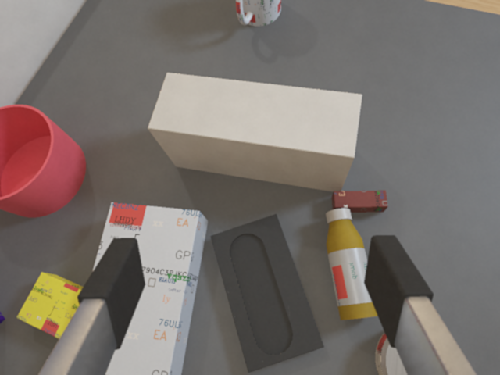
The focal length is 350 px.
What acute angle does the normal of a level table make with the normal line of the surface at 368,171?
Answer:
0°.
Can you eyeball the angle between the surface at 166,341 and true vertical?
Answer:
90°.
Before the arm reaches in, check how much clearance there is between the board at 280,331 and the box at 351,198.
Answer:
7.1 centimetres.
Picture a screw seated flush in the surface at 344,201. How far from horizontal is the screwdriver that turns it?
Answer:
90°.
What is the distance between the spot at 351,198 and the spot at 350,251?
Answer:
7.4 centimetres.
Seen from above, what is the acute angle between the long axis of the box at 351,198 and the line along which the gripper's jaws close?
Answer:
1°.
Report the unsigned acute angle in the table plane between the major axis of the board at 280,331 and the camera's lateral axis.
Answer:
72°.
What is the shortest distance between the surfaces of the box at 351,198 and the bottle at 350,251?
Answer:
0.3 centimetres.
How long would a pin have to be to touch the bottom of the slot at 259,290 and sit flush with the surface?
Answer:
0.4 centimetres.
